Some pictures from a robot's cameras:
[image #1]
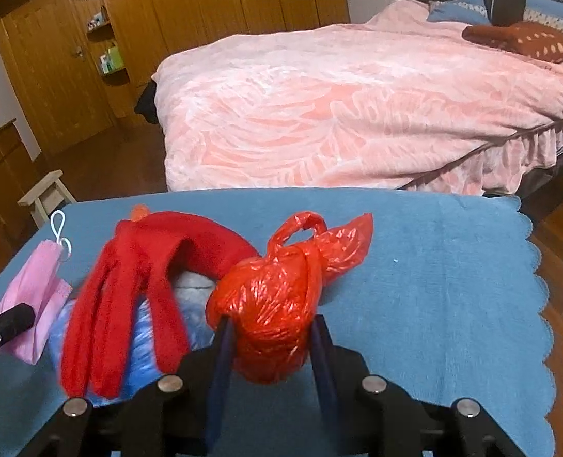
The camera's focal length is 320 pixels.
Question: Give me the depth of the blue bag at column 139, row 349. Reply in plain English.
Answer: The blue bag at column 139, row 349 is at a depth of 141 mm.

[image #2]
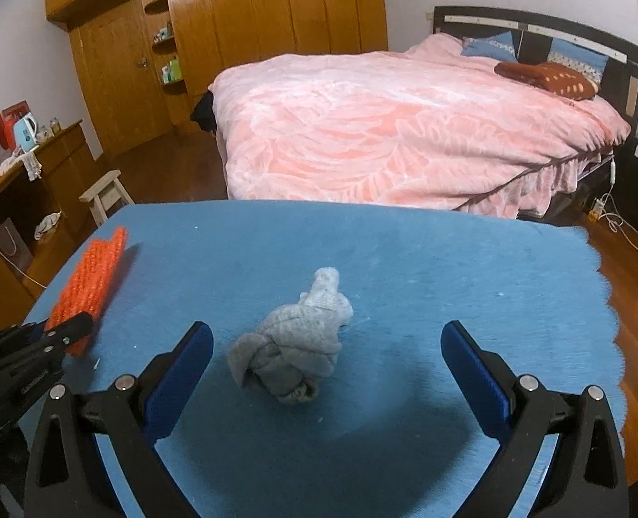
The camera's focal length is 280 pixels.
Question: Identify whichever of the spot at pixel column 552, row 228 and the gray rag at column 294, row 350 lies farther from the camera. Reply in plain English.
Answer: Depth comparison of the spot at pixel column 552, row 228 and the gray rag at column 294, row 350: the farther is the spot at pixel column 552, row 228.

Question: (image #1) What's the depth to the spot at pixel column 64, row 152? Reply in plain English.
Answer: The range from the camera to the spot at pixel column 64, row 152 is 2842 mm.

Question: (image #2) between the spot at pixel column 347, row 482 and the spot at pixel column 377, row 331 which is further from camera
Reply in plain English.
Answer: As for the spot at pixel column 347, row 482 and the spot at pixel column 377, row 331, the farther away is the spot at pixel column 377, row 331.

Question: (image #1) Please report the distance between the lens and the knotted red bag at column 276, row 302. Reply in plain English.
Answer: The distance from the camera to the knotted red bag at column 276, row 302 is 115 mm.

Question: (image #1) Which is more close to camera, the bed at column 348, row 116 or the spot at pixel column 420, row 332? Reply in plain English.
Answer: Weighing the bed at column 348, row 116 against the spot at pixel column 420, row 332 for camera distance, the nearer is the spot at pixel column 420, row 332.

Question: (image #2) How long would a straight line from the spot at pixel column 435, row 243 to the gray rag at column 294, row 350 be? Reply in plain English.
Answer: The spot at pixel column 435, row 243 and the gray rag at column 294, row 350 sit about 147 mm from each other.

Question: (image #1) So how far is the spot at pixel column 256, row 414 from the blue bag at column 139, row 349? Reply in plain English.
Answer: The blue bag at column 139, row 349 lies at a distance from the spot at pixel column 256, row 414 of about 71 mm.

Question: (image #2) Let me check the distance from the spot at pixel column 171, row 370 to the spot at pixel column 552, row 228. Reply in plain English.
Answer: The spot at pixel column 171, row 370 and the spot at pixel column 552, row 228 are 309 mm apart.

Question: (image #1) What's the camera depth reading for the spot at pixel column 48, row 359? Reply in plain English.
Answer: The spot at pixel column 48, row 359 lies at roughly 191 mm from the camera.

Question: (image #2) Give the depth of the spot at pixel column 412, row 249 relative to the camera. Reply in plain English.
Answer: The z-distance from the camera to the spot at pixel column 412, row 249 is 207 mm.

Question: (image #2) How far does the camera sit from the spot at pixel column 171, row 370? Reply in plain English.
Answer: The spot at pixel column 171, row 370 has a depth from the camera of 77 mm.

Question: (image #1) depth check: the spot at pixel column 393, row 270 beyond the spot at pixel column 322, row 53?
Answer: No.

